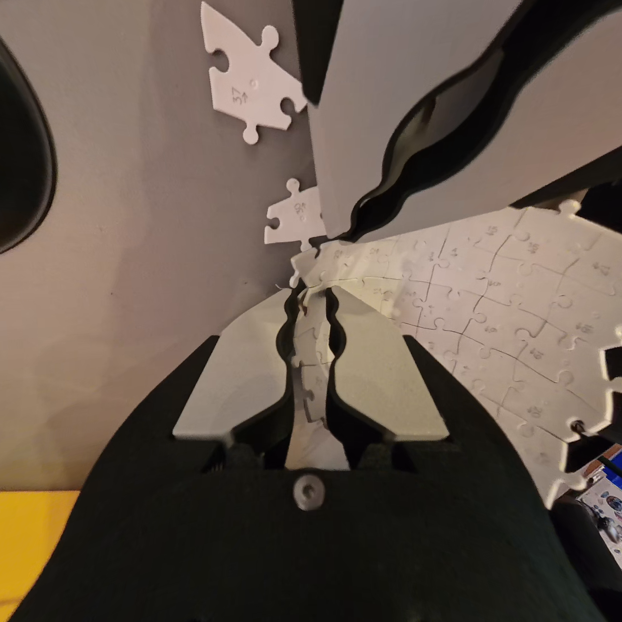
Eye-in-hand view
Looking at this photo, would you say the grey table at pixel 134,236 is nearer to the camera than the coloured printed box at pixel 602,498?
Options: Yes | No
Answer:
Yes
